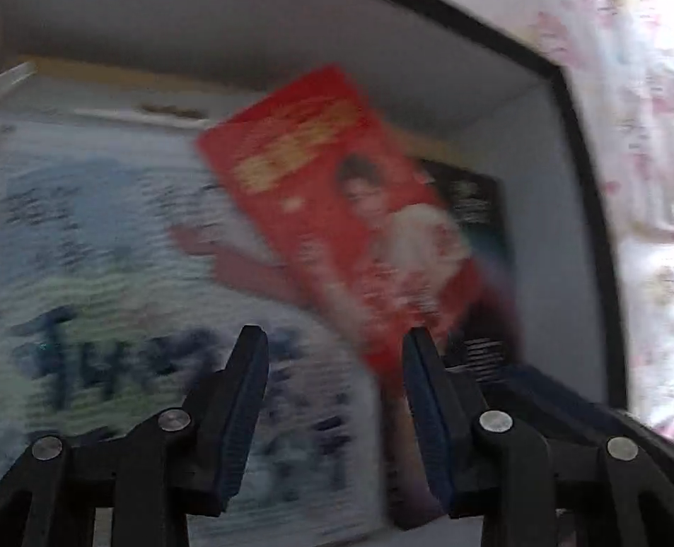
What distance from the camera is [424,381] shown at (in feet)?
0.322

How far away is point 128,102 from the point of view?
15.8 centimetres

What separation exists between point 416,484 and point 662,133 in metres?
0.515

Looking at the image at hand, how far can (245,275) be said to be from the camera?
166 mm

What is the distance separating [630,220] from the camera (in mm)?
364

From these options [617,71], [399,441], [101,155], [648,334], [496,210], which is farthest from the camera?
[617,71]

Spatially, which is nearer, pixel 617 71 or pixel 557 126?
pixel 557 126

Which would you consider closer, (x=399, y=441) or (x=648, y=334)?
(x=399, y=441)

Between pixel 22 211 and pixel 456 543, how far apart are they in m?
0.246

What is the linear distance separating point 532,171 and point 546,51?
287 millimetres

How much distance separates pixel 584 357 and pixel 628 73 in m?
0.460

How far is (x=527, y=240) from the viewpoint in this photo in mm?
228

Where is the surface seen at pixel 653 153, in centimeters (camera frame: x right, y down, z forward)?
(37.3, -13.0, 40.0)

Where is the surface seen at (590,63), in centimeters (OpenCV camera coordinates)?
(30.7, -24.2, 41.5)

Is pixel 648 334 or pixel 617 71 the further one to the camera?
pixel 617 71

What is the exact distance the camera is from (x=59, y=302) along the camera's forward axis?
129 millimetres

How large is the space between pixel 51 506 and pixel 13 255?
0.338 ft

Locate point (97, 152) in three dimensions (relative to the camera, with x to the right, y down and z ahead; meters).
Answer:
(-0.091, -0.044, 0.143)

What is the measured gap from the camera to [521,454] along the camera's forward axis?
6.9cm

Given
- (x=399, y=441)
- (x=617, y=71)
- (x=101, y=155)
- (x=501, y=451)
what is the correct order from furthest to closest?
(x=617, y=71), (x=399, y=441), (x=101, y=155), (x=501, y=451)

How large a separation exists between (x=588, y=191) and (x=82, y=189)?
0.753 feet

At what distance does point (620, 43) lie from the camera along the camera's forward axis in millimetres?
442

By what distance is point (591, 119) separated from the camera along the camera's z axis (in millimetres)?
390
